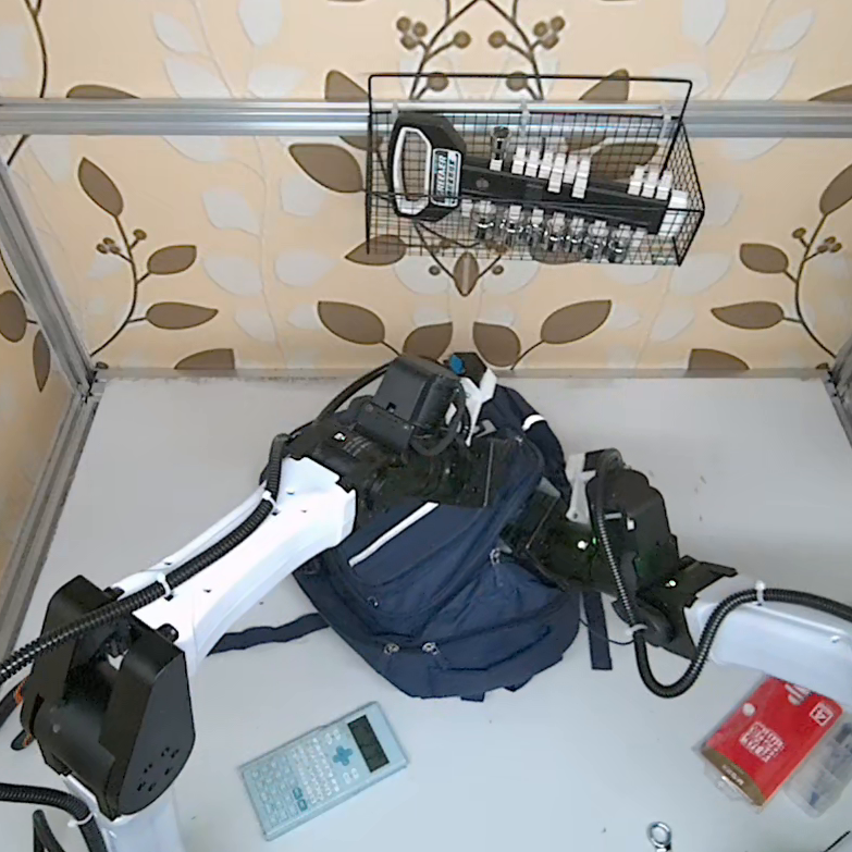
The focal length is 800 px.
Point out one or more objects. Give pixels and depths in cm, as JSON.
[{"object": "red book", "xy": [773, 731], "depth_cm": 86.6}]
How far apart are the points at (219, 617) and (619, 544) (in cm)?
37.0
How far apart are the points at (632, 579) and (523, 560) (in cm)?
14.1
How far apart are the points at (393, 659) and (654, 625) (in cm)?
29.1
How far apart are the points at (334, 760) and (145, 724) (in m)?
0.438
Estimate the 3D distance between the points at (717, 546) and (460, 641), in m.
0.406
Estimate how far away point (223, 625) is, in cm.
51.9
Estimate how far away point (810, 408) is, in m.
1.205
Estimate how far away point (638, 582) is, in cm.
70.5
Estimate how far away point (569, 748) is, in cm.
86.5
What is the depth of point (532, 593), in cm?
86.7
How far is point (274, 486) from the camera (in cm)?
56.3
